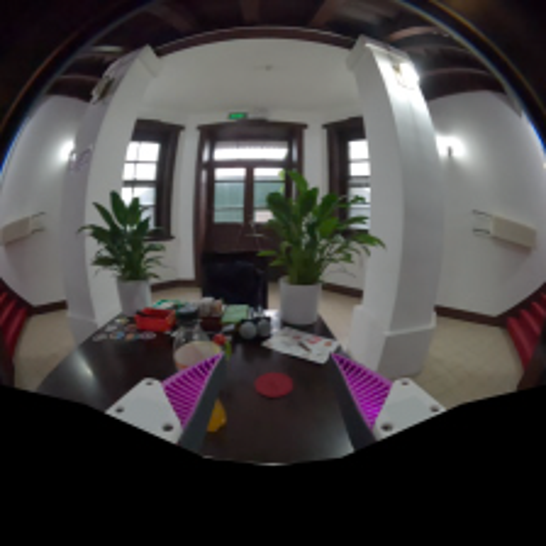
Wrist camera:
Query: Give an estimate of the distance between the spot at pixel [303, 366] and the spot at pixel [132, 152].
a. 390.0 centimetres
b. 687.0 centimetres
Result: a
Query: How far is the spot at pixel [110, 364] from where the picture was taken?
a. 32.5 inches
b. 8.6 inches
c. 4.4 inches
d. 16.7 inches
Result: d
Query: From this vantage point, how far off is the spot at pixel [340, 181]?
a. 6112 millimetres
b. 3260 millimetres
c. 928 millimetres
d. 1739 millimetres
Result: b
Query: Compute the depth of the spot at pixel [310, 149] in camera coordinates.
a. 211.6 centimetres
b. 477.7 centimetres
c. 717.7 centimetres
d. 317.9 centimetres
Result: d
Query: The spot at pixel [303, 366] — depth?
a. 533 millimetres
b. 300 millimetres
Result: a
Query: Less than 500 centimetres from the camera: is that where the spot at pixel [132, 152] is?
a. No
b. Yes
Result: b
